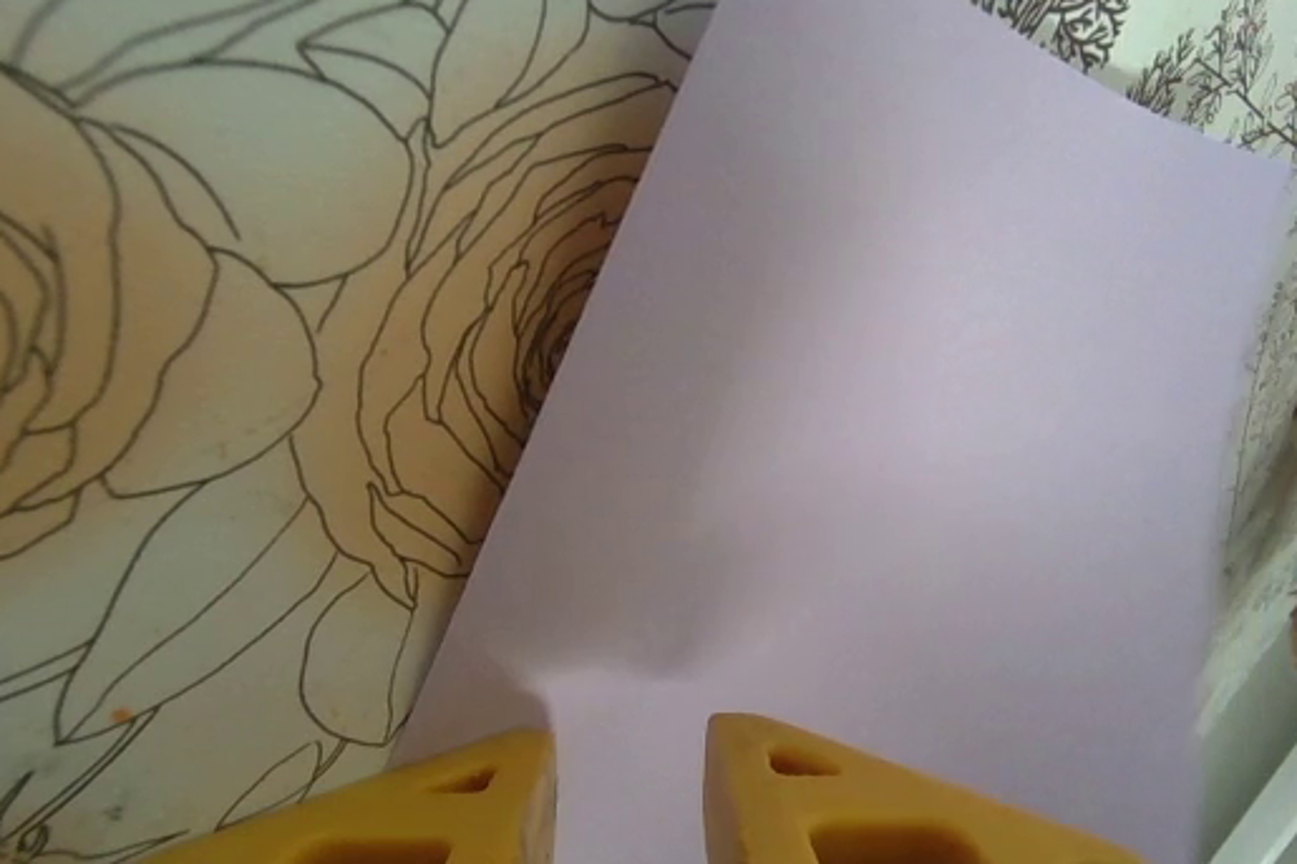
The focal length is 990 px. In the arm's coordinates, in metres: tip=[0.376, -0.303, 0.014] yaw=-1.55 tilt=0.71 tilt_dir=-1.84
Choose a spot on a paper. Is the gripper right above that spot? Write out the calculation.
Paper: at (872, 469)
Going straight down, the gripper lands at: (600, 742)
Offset right in the image: about 0.036 m
Offset up in the image: about 0.016 m
Image right, in the arm's axes = (cos(yaw), sin(yaw)) = (cos(-1.55), sin(-1.55)) = (0.021, -1.000)
Image up, in the arm's axes = (-sin(yaw), cos(yaw)) = (1.000, 0.021)
Move = offset right * image right + offset up * image up = 0.036 * (0.021, -1.000) + 0.016 * (1.000, 0.021) = (0.017, -0.036) m
Target = tip + move = (0.376, -0.303) + (0.017, -0.036) = (0.393, -0.339) m
Length of the move = sqrt(0.017^2 + (-0.036)^2) = 0.040 m
Lined up (within 0.02 m)? 0.040 >= 0.02, so no
